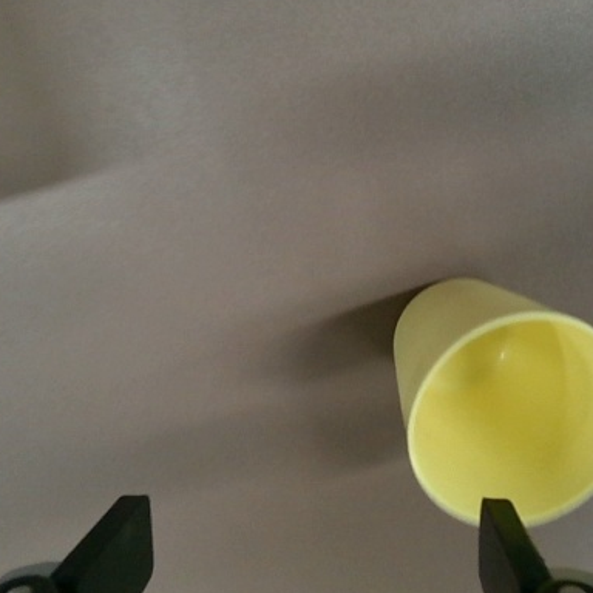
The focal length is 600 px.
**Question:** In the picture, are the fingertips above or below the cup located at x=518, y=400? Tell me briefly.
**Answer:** The fingertips appear below the cup located at x=518, y=400 in the picture.

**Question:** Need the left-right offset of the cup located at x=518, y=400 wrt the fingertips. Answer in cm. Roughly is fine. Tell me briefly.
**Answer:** 8 cm to the right, more or less.

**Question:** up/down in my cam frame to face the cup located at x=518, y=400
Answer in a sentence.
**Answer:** Head up to aim at the cup located at x=518, y=400.

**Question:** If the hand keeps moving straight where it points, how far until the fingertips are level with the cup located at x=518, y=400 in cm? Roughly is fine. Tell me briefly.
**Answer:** 9 cm ahead.

